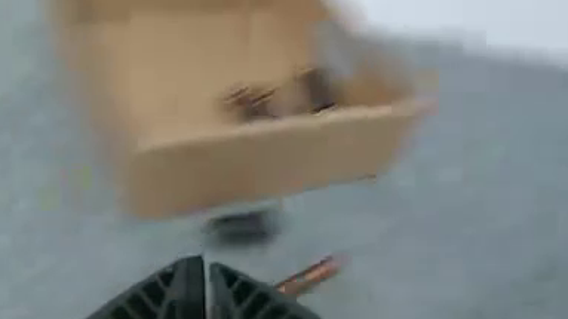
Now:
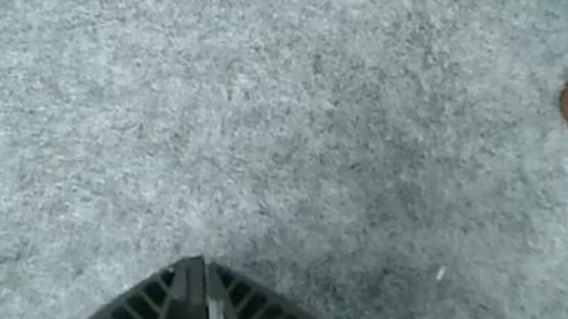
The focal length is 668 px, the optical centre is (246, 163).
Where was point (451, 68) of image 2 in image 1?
hidden
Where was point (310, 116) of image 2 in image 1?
out of view
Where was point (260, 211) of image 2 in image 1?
out of view
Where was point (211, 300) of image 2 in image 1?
on the gripper
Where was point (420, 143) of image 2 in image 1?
out of view
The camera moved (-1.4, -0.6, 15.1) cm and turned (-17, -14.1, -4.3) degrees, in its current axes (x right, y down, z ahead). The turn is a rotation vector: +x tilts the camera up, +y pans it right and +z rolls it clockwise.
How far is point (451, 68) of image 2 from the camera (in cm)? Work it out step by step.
Same point in image 1: hidden, so can't triangulate
Depth ≈ 19.9 cm
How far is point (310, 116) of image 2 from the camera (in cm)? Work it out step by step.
Same point in image 1: out of view, so can't triangulate
Depth ≈ 18.7 cm
